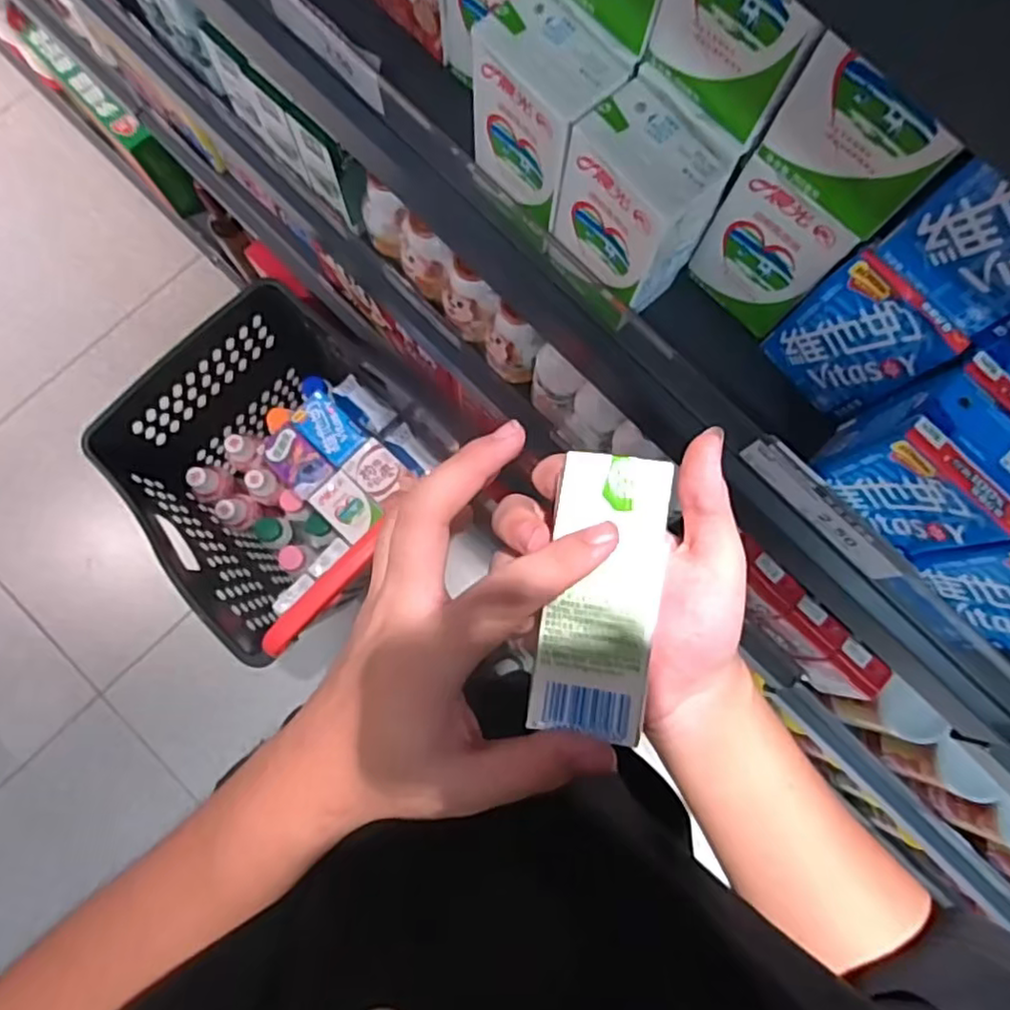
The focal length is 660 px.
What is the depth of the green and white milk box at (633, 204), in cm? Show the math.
Endpoints: (697, 111), (572, 254)
Physical size ≈ 9.8 cm
Size in pixels = √((697 − 572)² + (254 − 111)²) = 190 px
Distance = focal length × physical size / size in pixels = 660 × 9.8 / 190 = 34.0 cm
